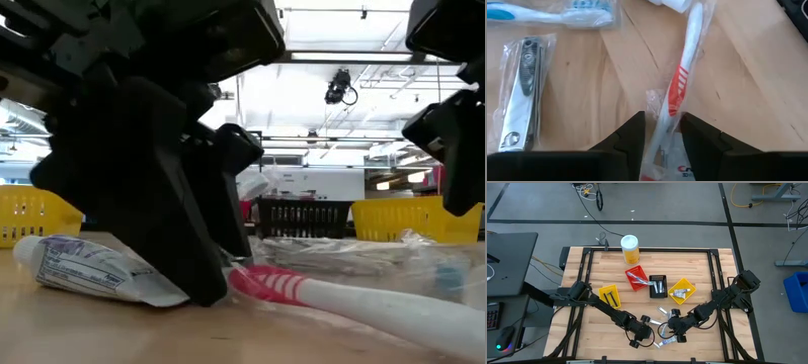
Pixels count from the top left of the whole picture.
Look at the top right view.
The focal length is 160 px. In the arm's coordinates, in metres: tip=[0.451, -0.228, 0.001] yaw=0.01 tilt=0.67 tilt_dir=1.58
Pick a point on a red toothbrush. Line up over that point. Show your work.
Red toothbrush: pixel (681, 75)
Spot straight below the gripper: (663, 120)
Gap right in the picture: about 0.010 m
Gap up in the picture: about 0.024 m
Picture right, in the arm's axes = (cos(yaw), sin(yaw)) = (cos(0.01), sin(0.01)) = (1.000, 0.010)
Picture up, in the arm's axes = (-sin(yaw), cos(yaw)) = (-0.010, 1.000)
Move = gap right * picture right + gap up * picture up = 0.010 * (1.000, 0.010) + 0.024 * (-0.010, 1.000) = (0.010, 0.024) m
Target = tip + move = (0.451, -0.228) + (0.010, 0.024) = (0.461, -0.204) m
Distance to move = sqrt(0.010^2 + 0.024^2) = 0.026 m
Lined up before moving (within 0.02 m)? 0.026 >= 0.02, so no
